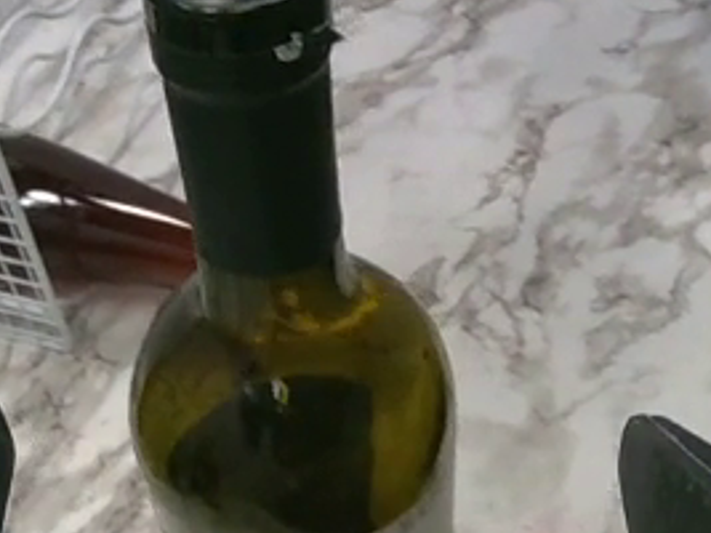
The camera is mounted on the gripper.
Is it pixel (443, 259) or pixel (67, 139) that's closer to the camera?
Pixel (443, 259), by the look of it.

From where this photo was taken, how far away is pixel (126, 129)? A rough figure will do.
Depth: 614 mm.

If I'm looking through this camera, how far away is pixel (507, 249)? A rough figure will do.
529 mm.

